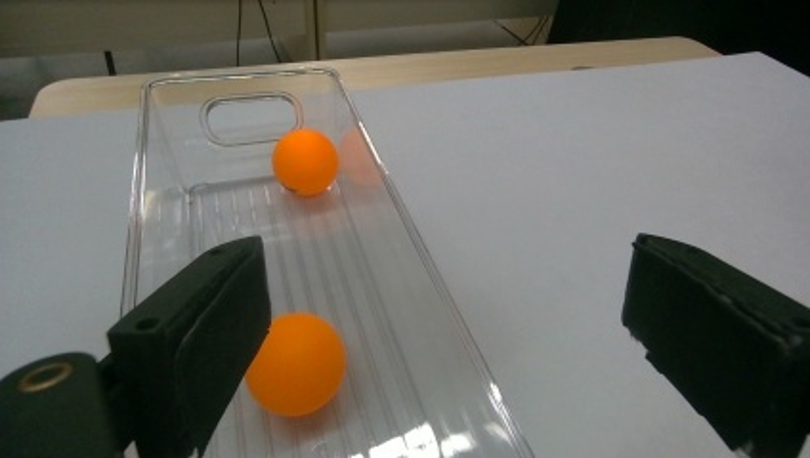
Query: Jaw opening for the orange ball at <304, 153>? Use metres. Reply in plain English.
Result: The width across the orange ball at <304, 153> works out to 0.039 metres.
Query: Who's farther from the camera here, the orange ball at <304, 153> or the tray? Reply in plain English.
Result: From the camera's viewpoint, the farther of the orange ball at <304, 153> and the tray is the orange ball.
